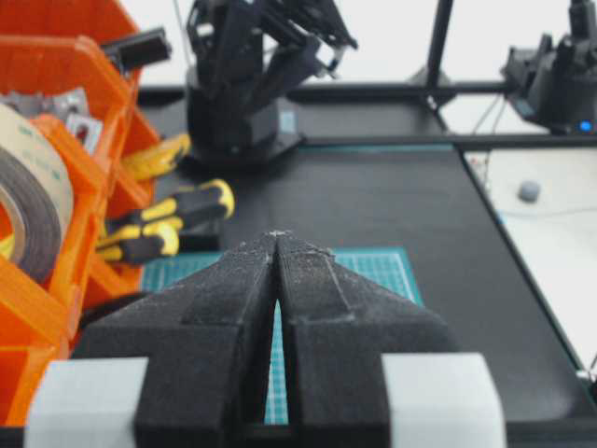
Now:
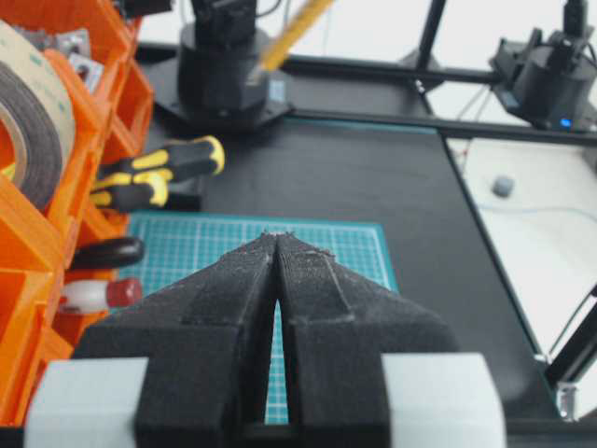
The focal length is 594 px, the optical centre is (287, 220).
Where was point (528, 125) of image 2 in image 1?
[546, 132]
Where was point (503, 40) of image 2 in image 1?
[512, 49]
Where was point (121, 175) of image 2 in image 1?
[130, 228]
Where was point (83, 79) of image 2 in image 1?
[82, 140]
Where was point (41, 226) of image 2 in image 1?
[41, 300]
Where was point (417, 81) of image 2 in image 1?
[429, 98]
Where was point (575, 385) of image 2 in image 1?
out of view
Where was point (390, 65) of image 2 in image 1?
[399, 85]
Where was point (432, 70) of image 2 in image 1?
[443, 86]
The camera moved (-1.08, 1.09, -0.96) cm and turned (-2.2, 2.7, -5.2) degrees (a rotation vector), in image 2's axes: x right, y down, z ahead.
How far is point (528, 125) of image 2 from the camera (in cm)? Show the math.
In image 1: (546, 132)
Lens distortion: small
Without the rotation = (546, 132) rotated by (2.2, -2.7, 5.2) degrees = (522, 133)
Disparity in y = 133 − 125 = 8 px, too small to triangulate
Depth by eye ≈ 89.5 cm
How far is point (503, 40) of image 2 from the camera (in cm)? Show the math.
In image 1: (512, 49)
Lens distortion: small
Without the rotation = (512, 49) rotated by (2.2, -2.7, 5.2) degrees = (498, 47)
Disparity in y = 47 − 40 = 7 px, too small to triangulate
Depth by eye ≈ 101.5 cm
